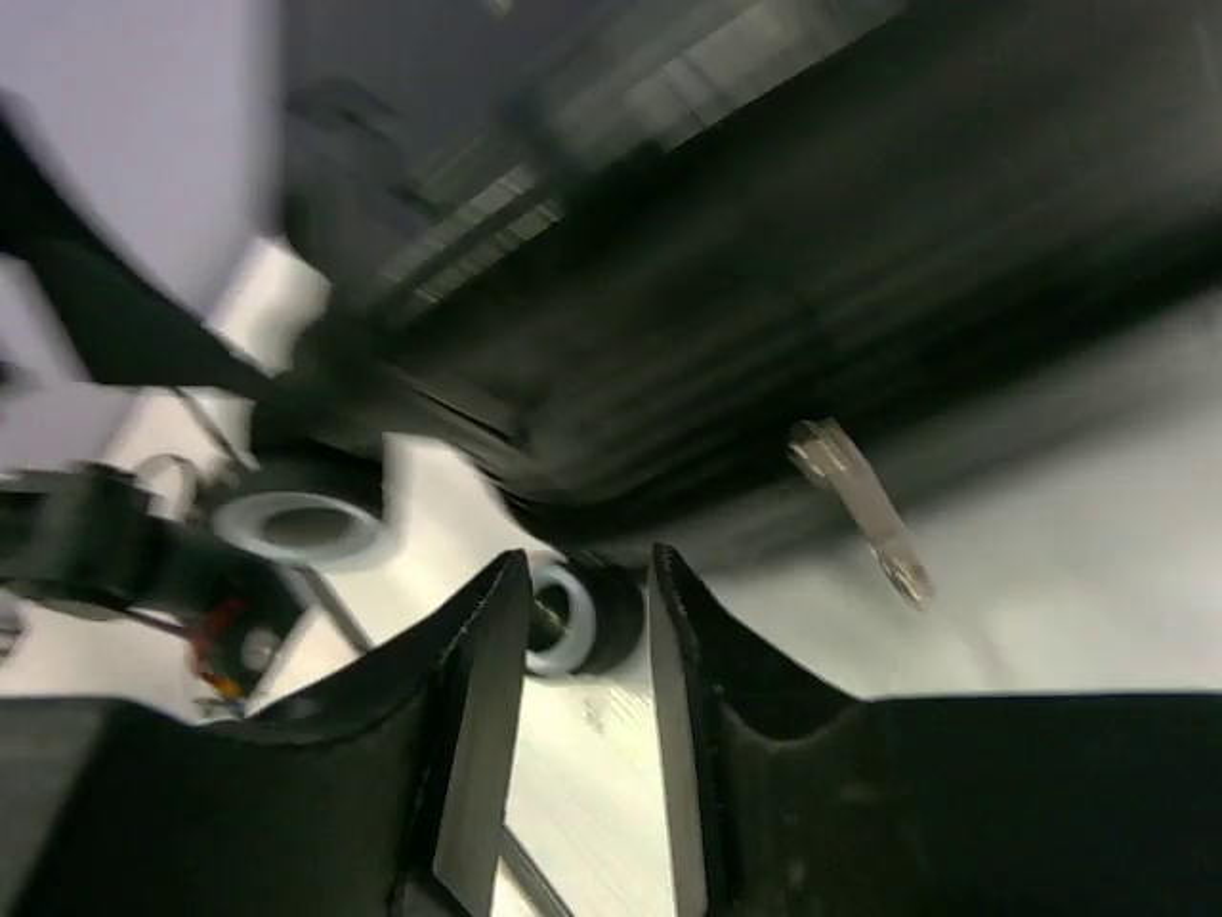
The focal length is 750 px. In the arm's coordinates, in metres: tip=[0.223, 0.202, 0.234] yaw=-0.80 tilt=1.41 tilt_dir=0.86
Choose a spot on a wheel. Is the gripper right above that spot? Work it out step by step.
Wheel: pixel (583, 612)
Going straight down, the gripper lands at: (852, 721)
Error right in the image ~ -0.090 m
Error up in the image ~ 0.046 m
Image right, in the arm's axes = (cos(yaw), sin(yaw)) = (cos(-0.80), sin(-0.80)) = (0.697, -0.717)
Image up, in the arm's axes = (-sin(yaw), cos(yaw)) = (0.717, 0.697)
Move = error right * image right + error up * image up = -0.090 * (0.697, -0.717) + 0.046 * (0.717, 0.697) = (-0.030, 0.097) m
New position = tip + move = (0.223, 0.202) + (-0.030, 0.097) = (0.193, 0.299) m
Distance to move = sqrt((-0.030)**2 + 0.097**2) = 0.102 m
Lined up (within 0.02 m)? 0.102 >= 0.02, so no
